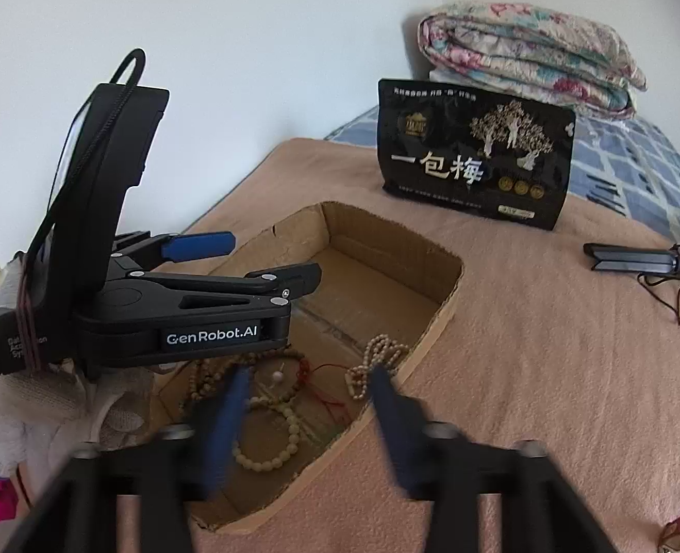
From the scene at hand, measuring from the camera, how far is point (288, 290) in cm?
15.8

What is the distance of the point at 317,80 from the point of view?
0.561m

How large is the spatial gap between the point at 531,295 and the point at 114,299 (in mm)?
321

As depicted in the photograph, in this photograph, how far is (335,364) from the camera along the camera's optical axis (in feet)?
0.812

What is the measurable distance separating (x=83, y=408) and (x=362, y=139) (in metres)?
0.608

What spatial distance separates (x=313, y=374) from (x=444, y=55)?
0.971 metres

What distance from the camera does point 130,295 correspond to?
3.88 inches

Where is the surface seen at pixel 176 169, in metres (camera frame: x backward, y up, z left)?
(-0.392, 0.155, 0.230)

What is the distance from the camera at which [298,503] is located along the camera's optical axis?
177mm

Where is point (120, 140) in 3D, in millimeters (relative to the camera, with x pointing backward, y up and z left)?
(-80, 47, 71)

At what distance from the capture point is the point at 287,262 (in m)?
0.317

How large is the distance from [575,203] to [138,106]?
19.02 inches

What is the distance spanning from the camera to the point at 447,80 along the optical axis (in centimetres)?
82.9

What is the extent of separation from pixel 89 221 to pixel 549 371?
30.7cm

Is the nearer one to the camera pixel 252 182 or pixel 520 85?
pixel 252 182

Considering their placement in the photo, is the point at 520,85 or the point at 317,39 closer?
the point at 317,39

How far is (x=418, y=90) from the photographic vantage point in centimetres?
30.7

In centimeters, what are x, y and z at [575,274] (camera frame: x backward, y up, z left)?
(-27.7, 0.5, -25.9)

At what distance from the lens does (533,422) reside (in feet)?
0.621

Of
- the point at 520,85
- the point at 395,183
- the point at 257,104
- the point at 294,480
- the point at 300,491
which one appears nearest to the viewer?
the point at 294,480

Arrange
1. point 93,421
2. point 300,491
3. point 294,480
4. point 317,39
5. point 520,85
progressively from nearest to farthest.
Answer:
point 93,421 → point 294,480 → point 300,491 → point 317,39 → point 520,85

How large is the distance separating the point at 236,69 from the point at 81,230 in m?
0.460
